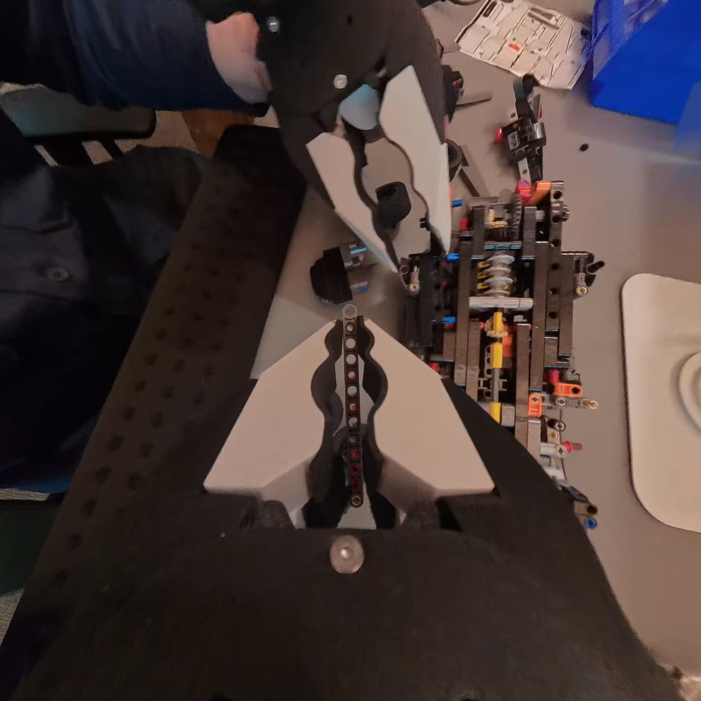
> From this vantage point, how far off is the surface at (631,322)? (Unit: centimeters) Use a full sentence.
The distance from the camera to the surface at (631,322) is 27.7 centimeters.
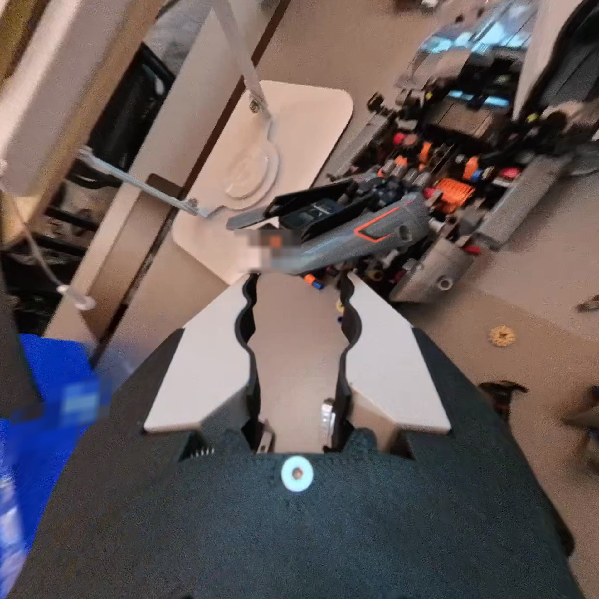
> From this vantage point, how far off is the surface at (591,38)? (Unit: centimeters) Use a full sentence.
The distance from the camera to the surface at (591,38) is 13.2 centimeters.
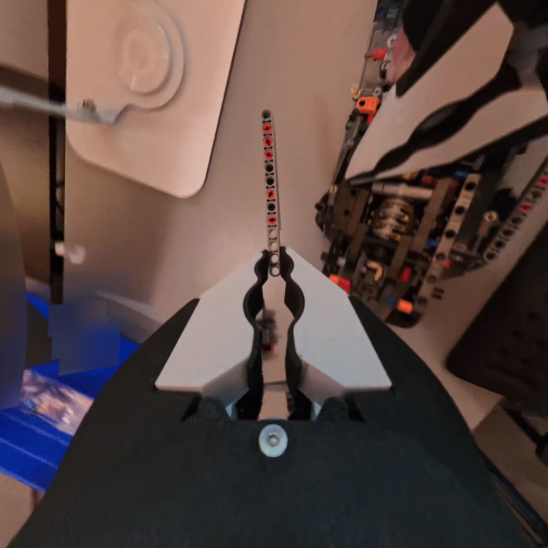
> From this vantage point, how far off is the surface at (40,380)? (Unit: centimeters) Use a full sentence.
The distance from the camera to the surface at (40,380) is 37.4 centimeters.
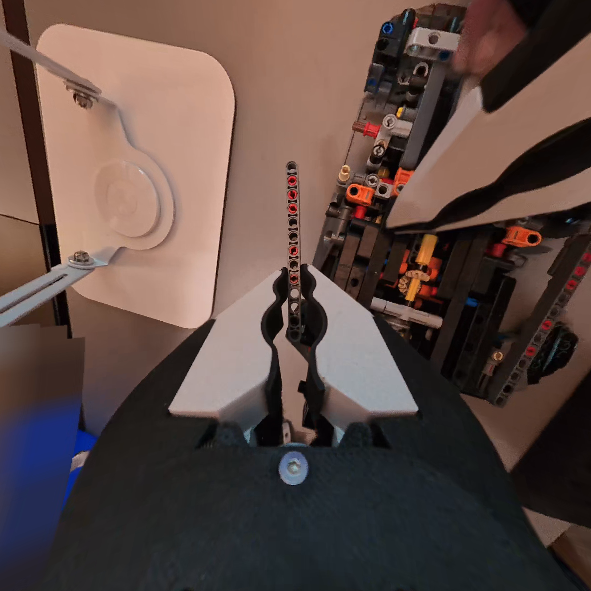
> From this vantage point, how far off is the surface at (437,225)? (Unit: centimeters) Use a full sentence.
The distance from the camera to the surface at (437,225) is 11.1 centimeters.
